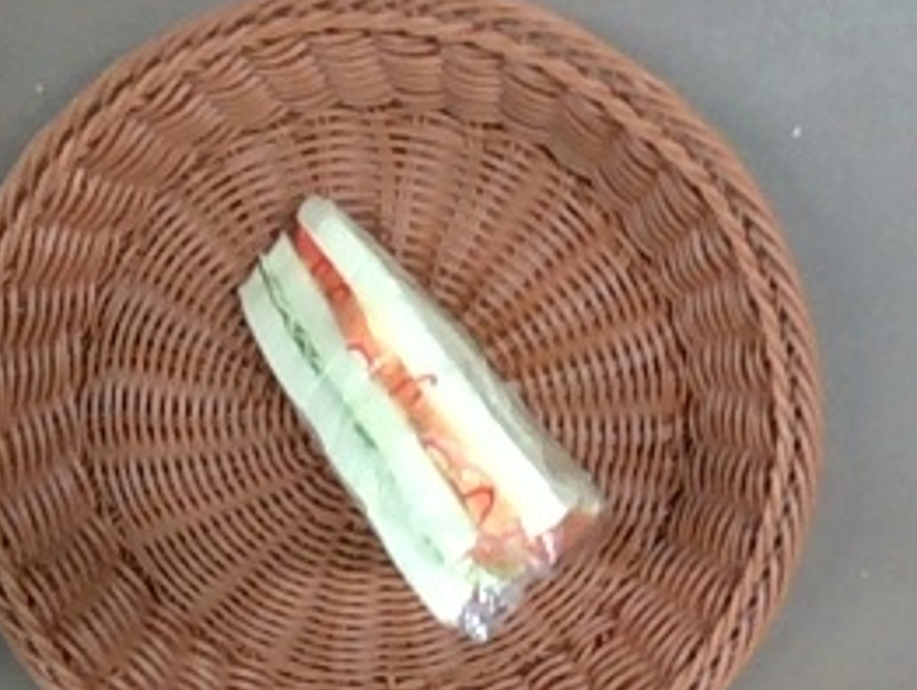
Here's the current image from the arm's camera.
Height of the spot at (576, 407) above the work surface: 15 mm
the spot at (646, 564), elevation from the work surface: 18 mm
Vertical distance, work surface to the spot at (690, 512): 23 mm
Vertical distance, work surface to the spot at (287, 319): 55 mm
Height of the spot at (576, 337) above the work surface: 18 mm
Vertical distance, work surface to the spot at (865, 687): 0 mm
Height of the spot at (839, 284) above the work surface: 0 mm
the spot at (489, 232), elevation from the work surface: 17 mm
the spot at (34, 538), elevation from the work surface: 40 mm
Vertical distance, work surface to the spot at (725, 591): 53 mm
